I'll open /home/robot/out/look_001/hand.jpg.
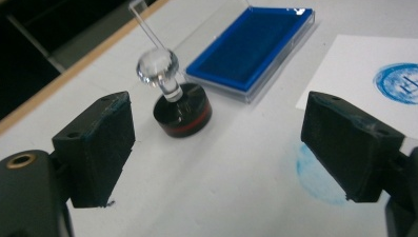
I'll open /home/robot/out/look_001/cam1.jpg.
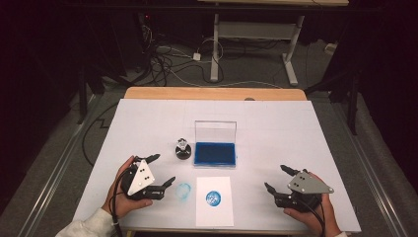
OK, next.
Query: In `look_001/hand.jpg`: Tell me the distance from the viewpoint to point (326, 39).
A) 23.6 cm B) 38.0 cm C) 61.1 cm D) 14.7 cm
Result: A
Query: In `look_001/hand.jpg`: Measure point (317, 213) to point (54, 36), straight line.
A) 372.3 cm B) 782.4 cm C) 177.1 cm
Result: C
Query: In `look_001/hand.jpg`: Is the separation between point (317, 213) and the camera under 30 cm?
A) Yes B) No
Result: A
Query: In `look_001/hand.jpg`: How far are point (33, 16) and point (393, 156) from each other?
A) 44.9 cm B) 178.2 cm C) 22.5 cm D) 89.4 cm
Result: B
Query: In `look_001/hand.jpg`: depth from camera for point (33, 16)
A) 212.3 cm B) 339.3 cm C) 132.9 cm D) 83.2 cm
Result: C
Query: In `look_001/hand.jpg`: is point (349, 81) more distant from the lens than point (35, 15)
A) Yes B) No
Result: B
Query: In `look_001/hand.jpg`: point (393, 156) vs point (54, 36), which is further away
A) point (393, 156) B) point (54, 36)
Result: B
